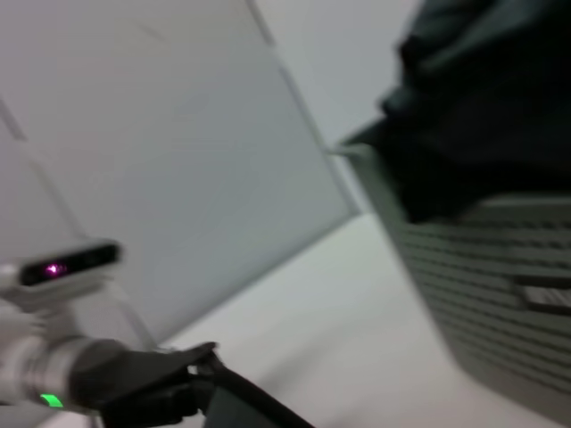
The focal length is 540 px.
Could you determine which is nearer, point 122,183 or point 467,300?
point 467,300

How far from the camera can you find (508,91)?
262 mm

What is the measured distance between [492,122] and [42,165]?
25.33 inches

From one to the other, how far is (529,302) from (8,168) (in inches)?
26.26

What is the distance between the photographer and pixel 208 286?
2.698 ft

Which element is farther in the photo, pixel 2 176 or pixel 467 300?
pixel 2 176

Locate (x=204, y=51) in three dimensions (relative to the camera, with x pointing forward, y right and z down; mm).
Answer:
(814, -130, -247)

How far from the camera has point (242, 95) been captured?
32.93 inches

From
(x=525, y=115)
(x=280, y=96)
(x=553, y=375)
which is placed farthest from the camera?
(x=280, y=96)

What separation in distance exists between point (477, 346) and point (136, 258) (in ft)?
1.77

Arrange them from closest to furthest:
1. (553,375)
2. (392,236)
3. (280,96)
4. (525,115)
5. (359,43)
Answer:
(525,115), (553,375), (392,236), (359,43), (280,96)

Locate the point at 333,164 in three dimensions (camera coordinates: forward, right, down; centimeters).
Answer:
(89.6, 7.0, -8.5)

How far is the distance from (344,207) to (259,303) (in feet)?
0.74

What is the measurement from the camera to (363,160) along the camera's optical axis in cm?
36.5

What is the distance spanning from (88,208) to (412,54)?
56.1cm

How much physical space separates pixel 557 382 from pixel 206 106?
63.2 centimetres

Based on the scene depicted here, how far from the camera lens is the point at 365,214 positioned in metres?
0.93

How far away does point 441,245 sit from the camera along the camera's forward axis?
0.34 metres

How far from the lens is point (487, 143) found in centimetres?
25.0

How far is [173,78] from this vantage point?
79.7 centimetres

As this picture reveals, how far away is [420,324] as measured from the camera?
522mm

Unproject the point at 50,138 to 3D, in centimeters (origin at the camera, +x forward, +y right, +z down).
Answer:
(73.8, -32.6, -10.4)

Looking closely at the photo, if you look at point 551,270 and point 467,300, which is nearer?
point 551,270
